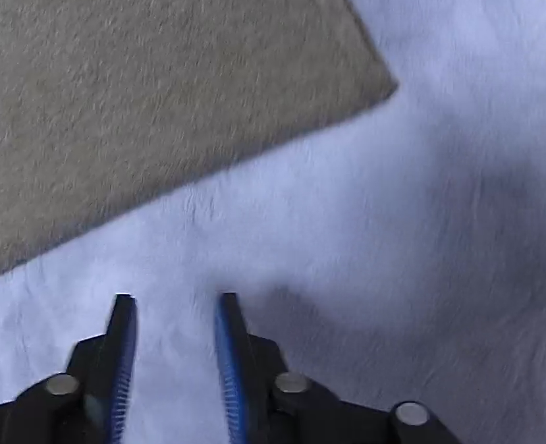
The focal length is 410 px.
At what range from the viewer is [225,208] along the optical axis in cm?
14.6

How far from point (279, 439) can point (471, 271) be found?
8.8 cm

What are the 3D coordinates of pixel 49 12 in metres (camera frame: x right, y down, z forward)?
(-0.094, -0.094, 0.142)

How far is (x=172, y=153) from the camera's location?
0.143 metres

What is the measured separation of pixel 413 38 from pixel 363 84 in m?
0.024

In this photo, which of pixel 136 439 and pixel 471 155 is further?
pixel 136 439

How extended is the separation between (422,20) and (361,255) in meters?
0.082

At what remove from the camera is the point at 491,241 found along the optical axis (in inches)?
4.81

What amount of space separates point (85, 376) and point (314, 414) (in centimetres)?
5.1

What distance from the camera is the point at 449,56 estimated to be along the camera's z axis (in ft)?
0.384

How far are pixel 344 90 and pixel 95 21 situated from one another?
0.334ft

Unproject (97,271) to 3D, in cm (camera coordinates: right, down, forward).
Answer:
(-7.5, 2.2, 16.3)

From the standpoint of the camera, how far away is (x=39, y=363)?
181mm

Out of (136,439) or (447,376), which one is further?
(136,439)

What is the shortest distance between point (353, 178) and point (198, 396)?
4.25 inches

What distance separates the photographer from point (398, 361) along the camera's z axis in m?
0.135

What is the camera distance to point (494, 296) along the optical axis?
12.3cm

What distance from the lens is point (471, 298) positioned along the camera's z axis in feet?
0.413

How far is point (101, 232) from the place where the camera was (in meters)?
0.158

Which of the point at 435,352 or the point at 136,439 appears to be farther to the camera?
the point at 136,439

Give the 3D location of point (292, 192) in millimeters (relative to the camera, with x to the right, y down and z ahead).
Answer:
(7, -10, 141)
